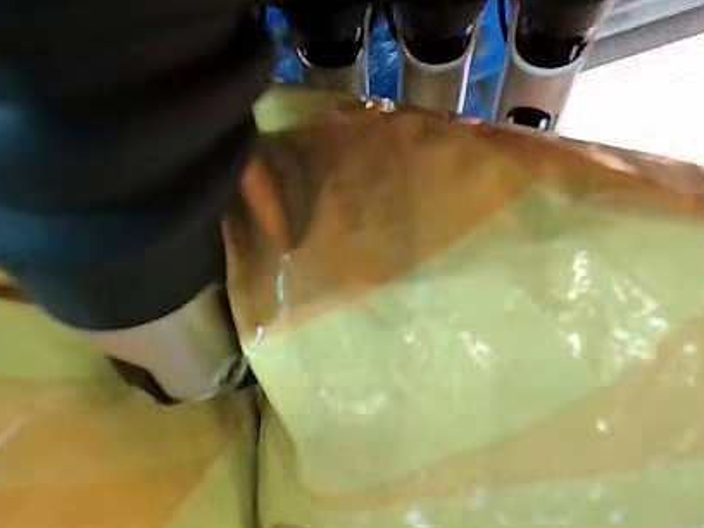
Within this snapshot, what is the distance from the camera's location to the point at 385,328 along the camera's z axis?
8.5 cm

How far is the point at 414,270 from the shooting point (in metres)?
0.087

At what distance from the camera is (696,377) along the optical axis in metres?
0.081

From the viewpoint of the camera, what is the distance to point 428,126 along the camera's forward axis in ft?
0.324

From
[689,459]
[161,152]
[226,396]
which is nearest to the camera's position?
[161,152]

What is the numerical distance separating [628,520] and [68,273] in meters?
0.084

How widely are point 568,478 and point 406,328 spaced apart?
33 millimetres

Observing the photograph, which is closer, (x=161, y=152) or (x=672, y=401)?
(x=161, y=152)

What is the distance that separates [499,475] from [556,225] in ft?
0.130

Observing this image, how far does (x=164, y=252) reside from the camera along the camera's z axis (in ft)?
0.218

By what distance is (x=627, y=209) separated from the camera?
0.285ft

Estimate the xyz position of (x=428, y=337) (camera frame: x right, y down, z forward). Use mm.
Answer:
(12, 11, 84)

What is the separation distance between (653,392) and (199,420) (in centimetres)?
7.8

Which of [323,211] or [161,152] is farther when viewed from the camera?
[323,211]

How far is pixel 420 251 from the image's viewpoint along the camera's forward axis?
0.288ft

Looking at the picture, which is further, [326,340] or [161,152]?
[326,340]

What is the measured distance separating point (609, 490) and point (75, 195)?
8.1 centimetres

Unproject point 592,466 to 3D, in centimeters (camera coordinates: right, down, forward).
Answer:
(3.6, 3.0, 8.0)

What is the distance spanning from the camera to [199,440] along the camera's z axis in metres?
0.100

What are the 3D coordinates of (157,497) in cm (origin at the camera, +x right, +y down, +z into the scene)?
(-3.3, 4.0, 9.0)

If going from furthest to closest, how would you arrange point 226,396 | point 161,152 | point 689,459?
point 226,396 → point 689,459 → point 161,152

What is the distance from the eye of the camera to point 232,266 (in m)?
0.089

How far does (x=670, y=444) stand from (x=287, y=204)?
6.9cm
